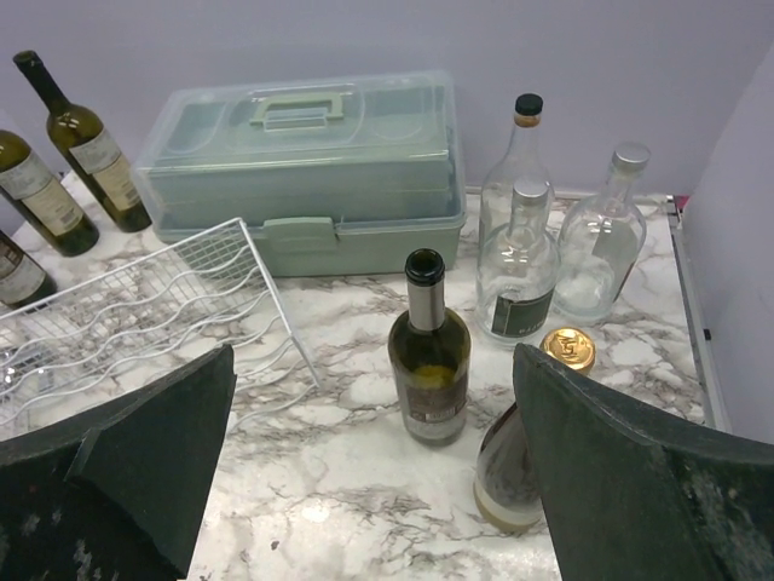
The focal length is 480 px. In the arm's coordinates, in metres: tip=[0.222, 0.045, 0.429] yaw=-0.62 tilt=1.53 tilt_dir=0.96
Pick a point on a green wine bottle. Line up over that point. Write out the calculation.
Green wine bottle: pixel (428, 363)
Spot straight below the gripper: (426, 564)
Offset right in the picture ~ 0.015 m
Offset up in the picture ~ 0.124 m
Picture right, in the arm's axes = (cos(yaw), sin(yaw)) = (cos(-0.62), sin(-0.62)) = (0.814, -0.581)
Picture up, in the arm's axes = (-sin(yaw), cos(yaw)) = (0.581, 0.814)
Move = offset right * picture right + offset up * picture up = 0.015 * (0.814, -0.581) + 0.124 * (0.581, 0.814) = (0.084, 0.092) m
Target = tip + move = (0.222, 0.045) + (0.084, 0.092) = (0.306, 0.137) m
Length of the move = sqrt(0.084**2 + 0.092**2) = 0.125 m
Lined up to begin with (within 0.02 m)? 0.125 >= 0.02, so no
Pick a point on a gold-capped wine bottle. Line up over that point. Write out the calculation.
Gold-capped wine bottle: pixel (514, 466)
Spot straight below the gripper: (426, 564)
Offset right in the picture ~ 0.075 m
Offset up in the picture ~ 0.039 m
Picture right, in the arm's axes = (cos(yaw), sin(yaw)) = (cos(-0.62), sin(-0.62)) = (0.814, -0.581)
Picture up, in the arm's axes = (-sin(yaw), cos(yaw)) = (0.581, 0.814)
Move = offset right * picture right + offset up * picture up = 0.075 * (0.814, -0.581) + 0.039 * (0.581, 0.814) = (0.084, -0.012) m
Target = tip + move = (0.222, 0.045) + (0.084, -0.012) = (0.306, 0.033) m
Length of the move = sqrt(0.084**2 + (-0.012)**2) = 0.085 m
Lined up to begin with (within 0.02 m)? 0.085 >= 0.02, so no
